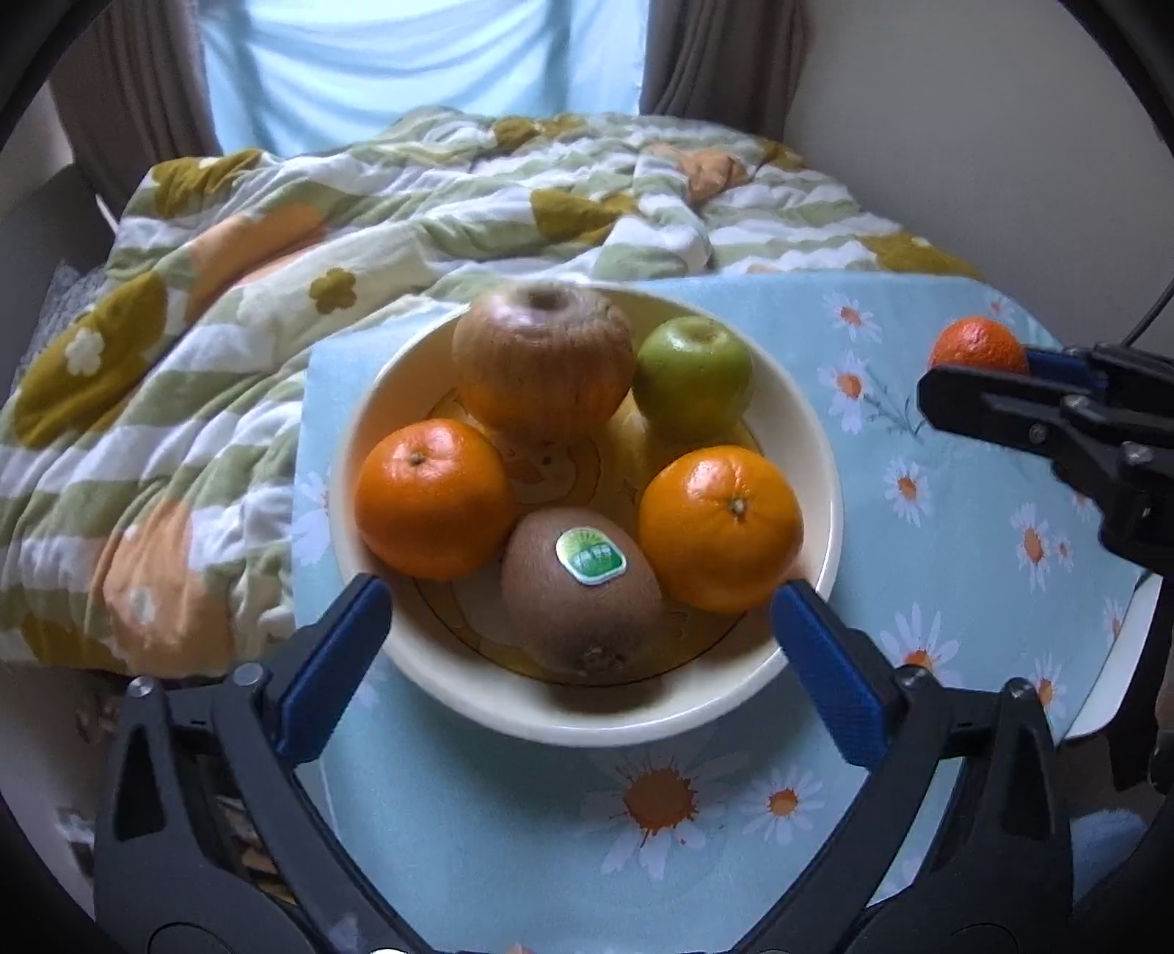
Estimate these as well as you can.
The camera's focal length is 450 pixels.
Q1. If the photo were rotated 180 degrees, which side of the mandarin seen at x=434, y=498 would the green apple be on, left or right?
A1. left

Q2. Which way would a fan aimed from the mandarin seen at x=434, y=498 at the green apple push the air, left or right as seen by the camera?
A2. right

